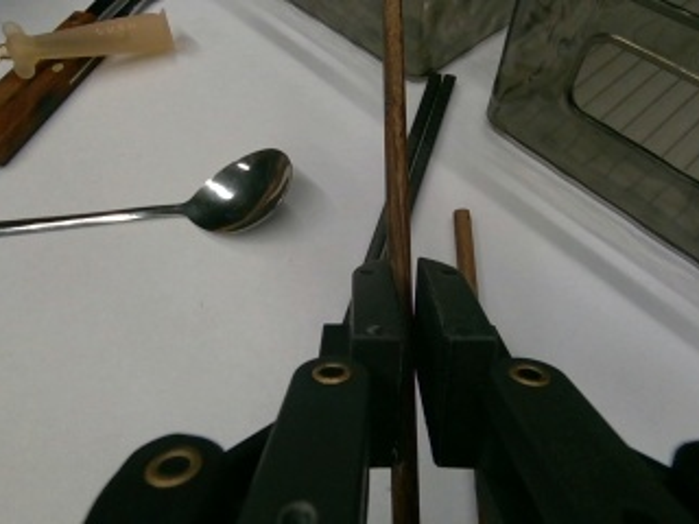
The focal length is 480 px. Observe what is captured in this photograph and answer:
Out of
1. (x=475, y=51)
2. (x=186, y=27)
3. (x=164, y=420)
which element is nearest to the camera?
(x=164, y=420)

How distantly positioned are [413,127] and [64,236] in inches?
6.24

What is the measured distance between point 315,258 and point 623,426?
0.390ft

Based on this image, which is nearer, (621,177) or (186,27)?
(621,177)

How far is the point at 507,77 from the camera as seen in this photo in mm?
192

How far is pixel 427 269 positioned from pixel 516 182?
4.86 inches

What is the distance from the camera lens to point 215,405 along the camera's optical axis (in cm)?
15.8

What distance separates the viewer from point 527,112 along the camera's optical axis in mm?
193

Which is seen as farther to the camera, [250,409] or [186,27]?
[186,27]

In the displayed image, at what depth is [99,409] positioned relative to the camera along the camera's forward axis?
0.16 meters

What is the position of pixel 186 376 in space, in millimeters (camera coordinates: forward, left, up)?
(164, 56, -40)

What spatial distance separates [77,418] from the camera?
0.16 meters

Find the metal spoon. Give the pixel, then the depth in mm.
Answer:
(241, 195), 185 mm

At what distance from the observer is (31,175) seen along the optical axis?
0.22 m

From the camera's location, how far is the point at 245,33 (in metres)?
0.27

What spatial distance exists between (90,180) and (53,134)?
0.04 m

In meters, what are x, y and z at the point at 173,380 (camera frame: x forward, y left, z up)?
(0.164, 0.060, -0.041)

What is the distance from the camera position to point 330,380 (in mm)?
67
